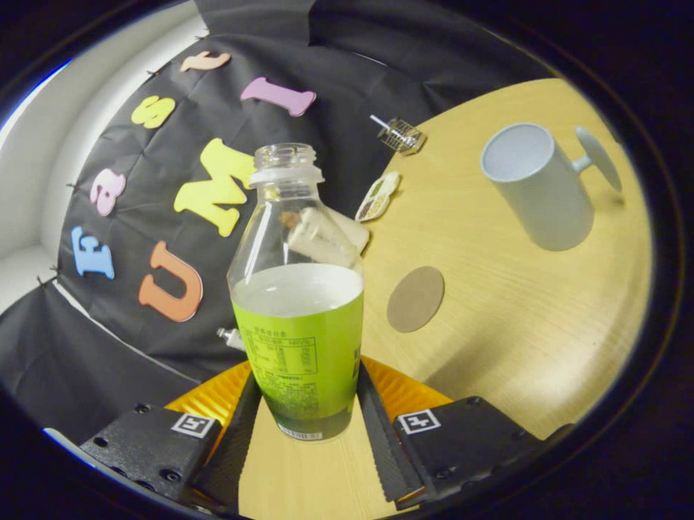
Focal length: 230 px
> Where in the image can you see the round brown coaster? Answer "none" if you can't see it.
(416, 298)
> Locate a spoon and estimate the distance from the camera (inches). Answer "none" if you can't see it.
none
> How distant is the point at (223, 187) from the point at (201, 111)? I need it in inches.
16.1 in
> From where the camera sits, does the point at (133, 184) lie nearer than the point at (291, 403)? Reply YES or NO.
NO
